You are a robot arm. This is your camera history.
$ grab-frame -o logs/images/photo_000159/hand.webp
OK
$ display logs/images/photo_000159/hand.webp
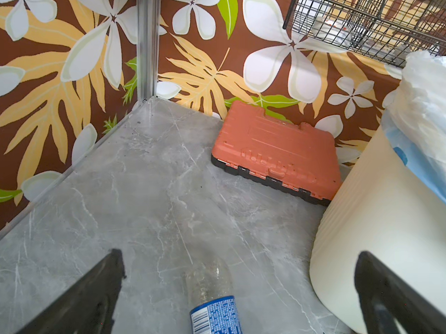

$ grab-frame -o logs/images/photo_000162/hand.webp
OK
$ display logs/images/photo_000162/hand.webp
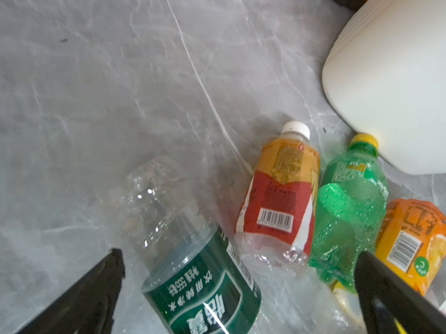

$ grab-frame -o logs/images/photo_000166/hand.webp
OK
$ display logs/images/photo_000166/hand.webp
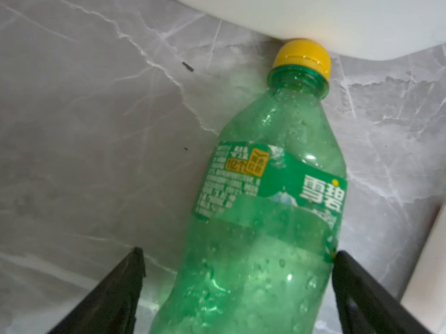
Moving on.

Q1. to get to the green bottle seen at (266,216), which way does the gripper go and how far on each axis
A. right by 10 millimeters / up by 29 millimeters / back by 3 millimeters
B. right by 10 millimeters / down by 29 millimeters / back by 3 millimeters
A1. A. right by 10 millimeters / up by 29 millimeters / back by 3 millimeters

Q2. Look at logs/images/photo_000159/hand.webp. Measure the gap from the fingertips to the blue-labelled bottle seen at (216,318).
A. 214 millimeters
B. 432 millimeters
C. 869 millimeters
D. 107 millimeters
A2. A. 214 millimeters

